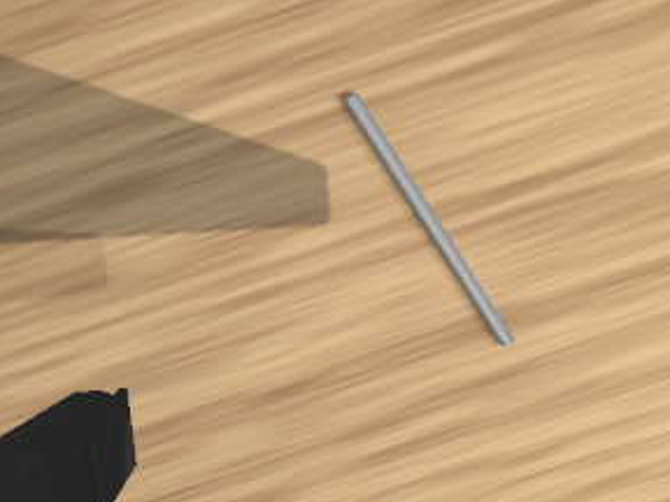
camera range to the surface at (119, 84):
21.3 cm
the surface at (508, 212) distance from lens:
21.9 cm
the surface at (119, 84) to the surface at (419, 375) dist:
9.4 cm
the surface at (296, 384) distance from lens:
23.1 cm
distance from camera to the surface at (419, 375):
23.0 cm
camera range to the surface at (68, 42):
21.1 cm
